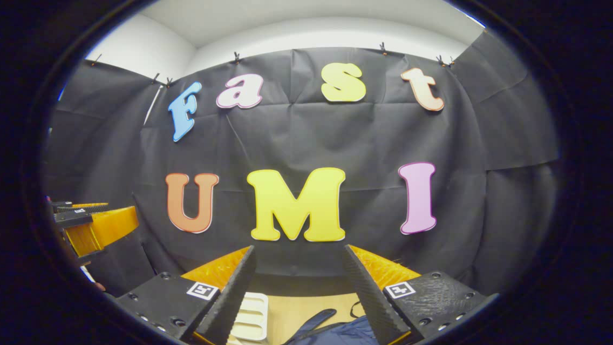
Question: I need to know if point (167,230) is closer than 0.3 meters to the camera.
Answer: No.

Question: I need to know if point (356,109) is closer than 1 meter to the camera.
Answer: Yes.

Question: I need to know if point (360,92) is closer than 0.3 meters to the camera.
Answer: No.

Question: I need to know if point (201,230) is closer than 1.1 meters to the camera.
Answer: Yes.

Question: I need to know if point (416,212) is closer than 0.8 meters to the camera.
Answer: Yes.

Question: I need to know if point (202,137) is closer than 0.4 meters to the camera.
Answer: No.

